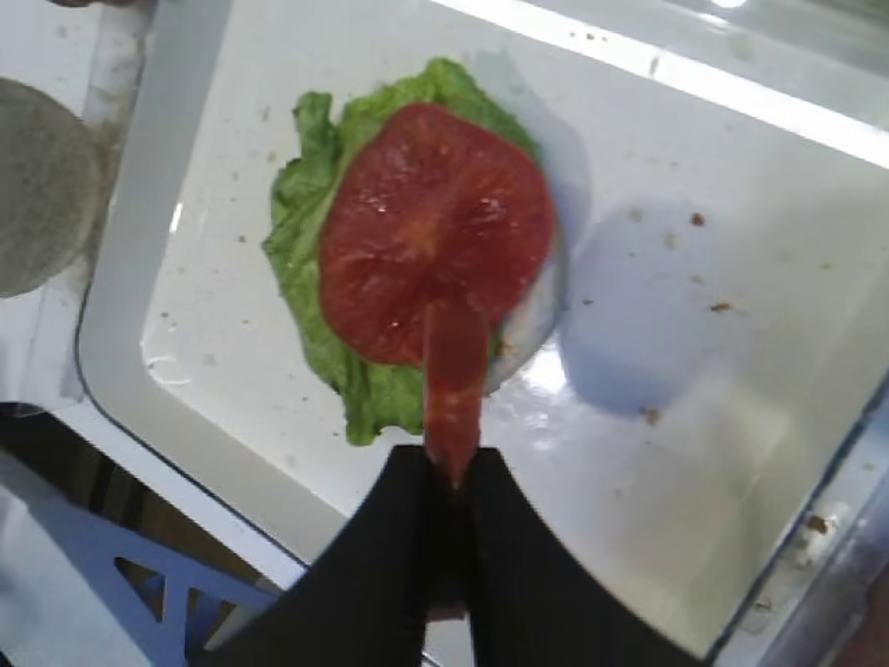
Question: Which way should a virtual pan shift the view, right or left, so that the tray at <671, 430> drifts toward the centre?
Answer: right

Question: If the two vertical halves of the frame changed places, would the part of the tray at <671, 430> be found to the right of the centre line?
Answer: no

